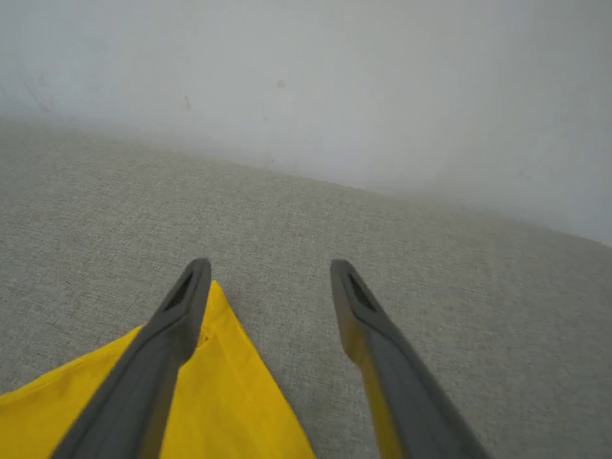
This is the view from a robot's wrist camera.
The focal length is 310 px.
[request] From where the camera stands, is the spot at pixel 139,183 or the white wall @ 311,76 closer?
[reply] the spot at pixel 139,183
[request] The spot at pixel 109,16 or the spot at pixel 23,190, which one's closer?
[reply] the spot at pixel 23,190
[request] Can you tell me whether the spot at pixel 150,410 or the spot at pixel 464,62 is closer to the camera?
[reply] the spot at pixel 150,410
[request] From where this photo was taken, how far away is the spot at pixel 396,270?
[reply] 25.5 centimetres
